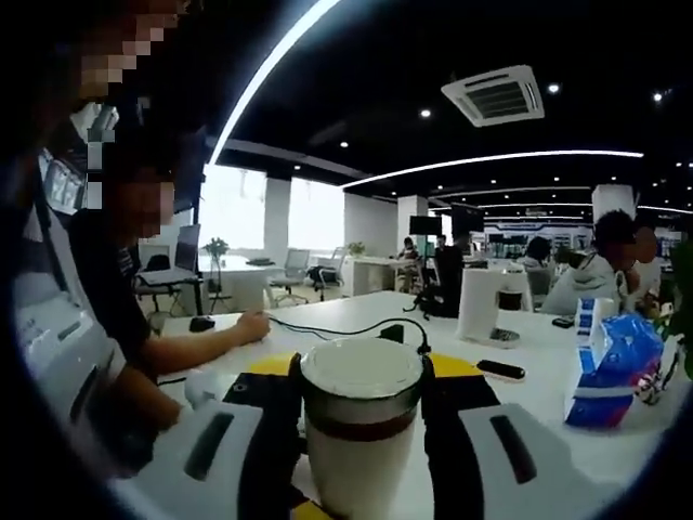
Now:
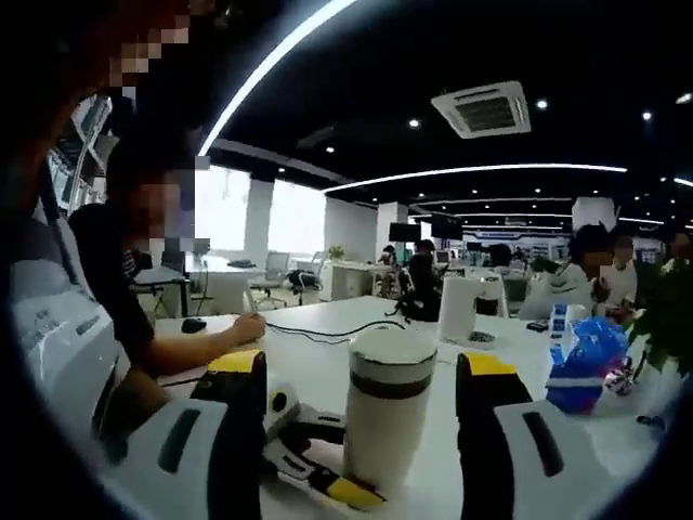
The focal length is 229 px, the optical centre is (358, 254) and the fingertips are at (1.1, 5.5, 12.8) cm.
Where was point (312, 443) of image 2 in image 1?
[300, 458]
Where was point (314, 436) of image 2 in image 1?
[304, 450]
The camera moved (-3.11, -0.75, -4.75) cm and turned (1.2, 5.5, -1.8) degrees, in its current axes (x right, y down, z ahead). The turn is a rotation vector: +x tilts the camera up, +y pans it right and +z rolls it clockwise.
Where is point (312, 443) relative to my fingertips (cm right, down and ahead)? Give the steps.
Same point in image 1: (300, 458)
Lens distortion: too large to triangulate
Depth ≈ 23.8 cm
Right of the camera ≈ -6.6 cm
Down from the camera ≈ 26.9 cm
Offset = (right, down, depth) - fingertips = (-6.6, 26.9, 23.8) - (1.1, 5.5, 12.8) = (-7.7, 21.4, 11.0) cm
Between the fingers? no
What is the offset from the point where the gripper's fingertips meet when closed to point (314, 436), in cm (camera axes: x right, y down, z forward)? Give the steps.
Same point in image 1: (304, 450)
Lens distortion: too large to triangulate
Depth ≈ 20.4 cm
Right of the camera ≈ -5.2 cm
Down from the camera ≈ 21.5 cm
Offset = (right, down, depth) - fingertips = (-5.2, 21.5, 20.4) - (1.1, 5.5, 12.8) = (-6.3, 16.0, 7.6) cm
Between the fingers? no
